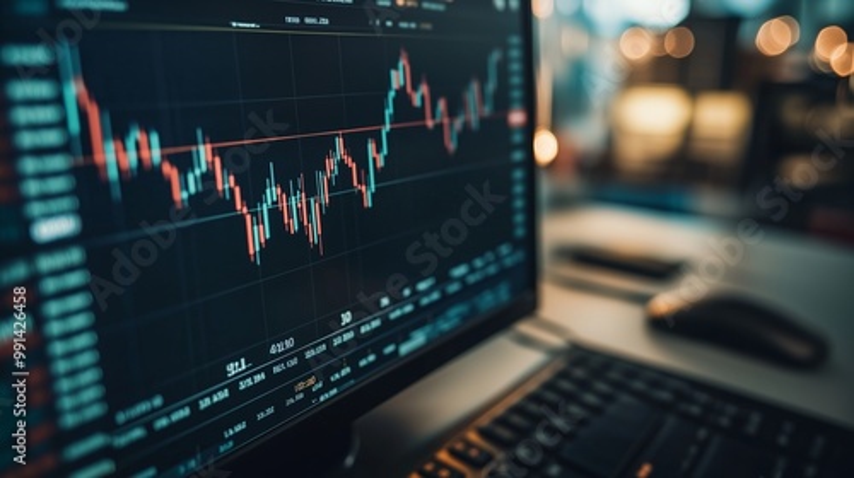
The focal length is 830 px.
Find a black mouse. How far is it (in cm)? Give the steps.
Pixel: (740, 328)
Edge pixels: (648, 304), (827, 352)
Span in pixels = sqrt((827 - 648)^2 + (352 - 304)^2) = 185 px
Actual span: about 10.0 cm
Distance = focal length * actual span / span in pixels = 830 * 10.0 / 185 = 44.9 cm
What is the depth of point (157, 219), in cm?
25.9
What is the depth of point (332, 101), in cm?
30.2
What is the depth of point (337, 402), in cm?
31.4
